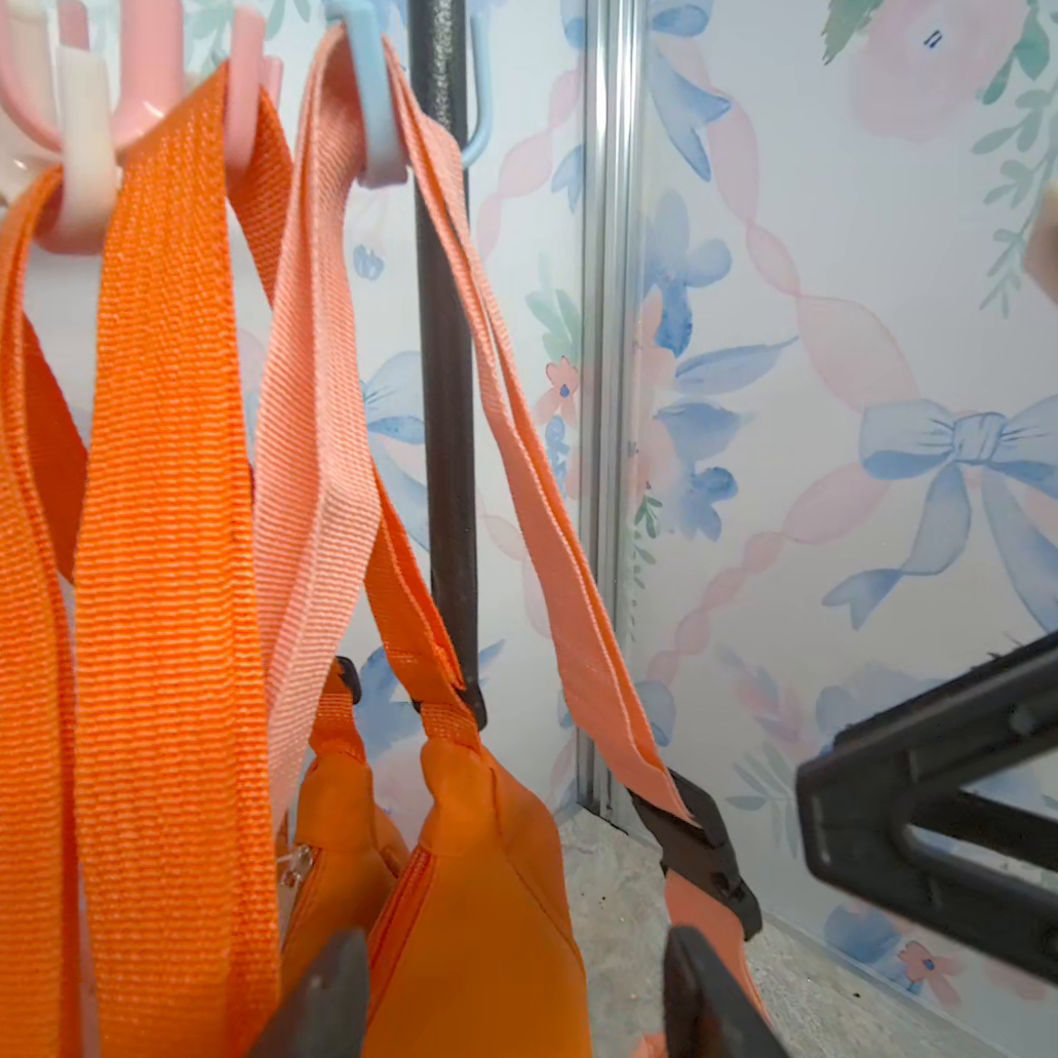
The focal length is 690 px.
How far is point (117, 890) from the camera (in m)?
0.109
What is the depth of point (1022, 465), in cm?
42.1
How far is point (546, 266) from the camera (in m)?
0.557
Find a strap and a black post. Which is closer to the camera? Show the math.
Strap: at (172, 770), depth: about 11.2 cm
Black post: at (439, 30), depth: about 18.5 cm
Depths: 11.2 < 18.5
Closer: strap
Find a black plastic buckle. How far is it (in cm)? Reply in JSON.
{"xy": [699, 851], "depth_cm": 23.6}
